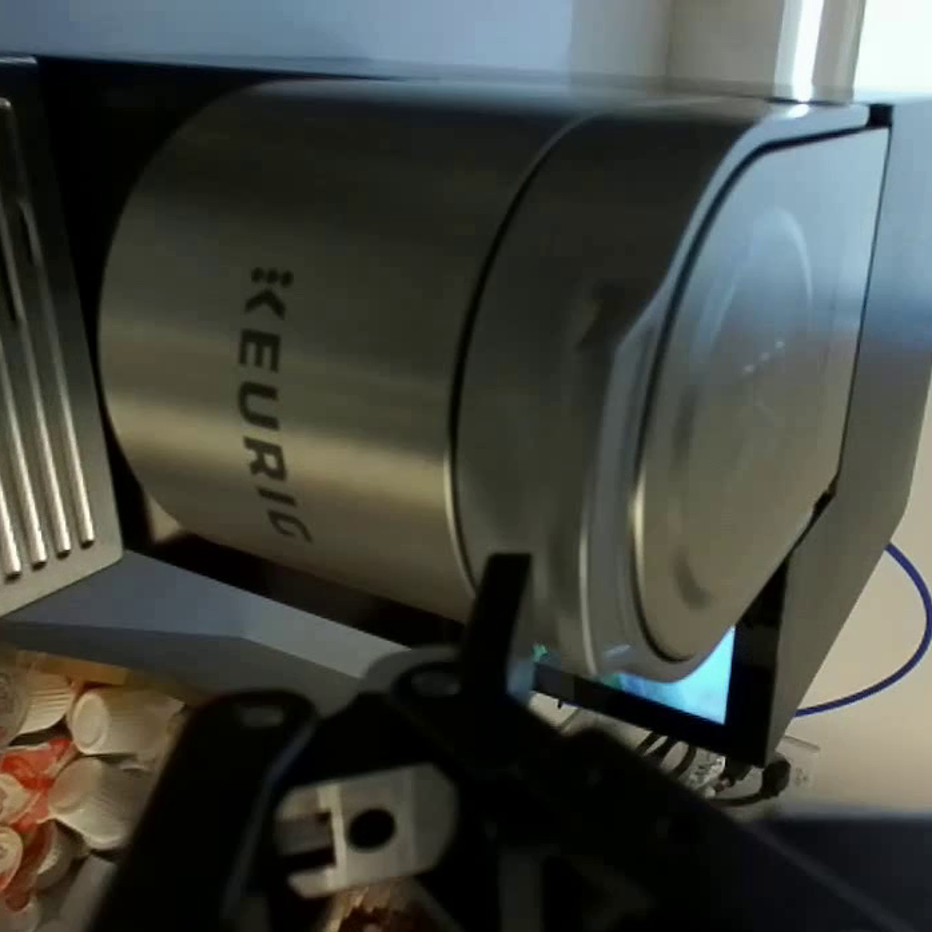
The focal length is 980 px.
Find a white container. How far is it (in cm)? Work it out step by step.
Pixel: (96, 799)
Edges: (79, 834), (111, 767)
Apparent size = sqrt((111 - 79)^2 + (834 - 767)^2) = 74 px
Actual size ≈ 3.1 cm
Depth = focal length * actual size / apparent size = 980 * 3.1 / 74 = 41.1 cm
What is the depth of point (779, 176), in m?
0.199
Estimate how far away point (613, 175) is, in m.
0.177
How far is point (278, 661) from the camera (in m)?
0.515
